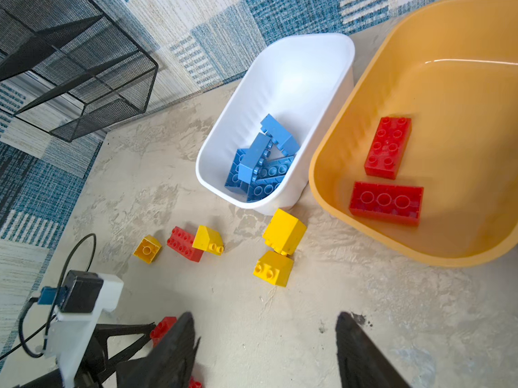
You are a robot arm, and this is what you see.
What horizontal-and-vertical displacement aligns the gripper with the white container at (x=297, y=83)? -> right 2.3 in, up 2.9 in
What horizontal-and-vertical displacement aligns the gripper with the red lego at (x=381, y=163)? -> right 5.1 in, up 0.2 in
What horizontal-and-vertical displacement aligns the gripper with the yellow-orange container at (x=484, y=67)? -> right 9.6 in, up 3.7 in
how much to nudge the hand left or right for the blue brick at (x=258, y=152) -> left 0.2 in
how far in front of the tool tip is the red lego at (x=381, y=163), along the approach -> 7.0 in
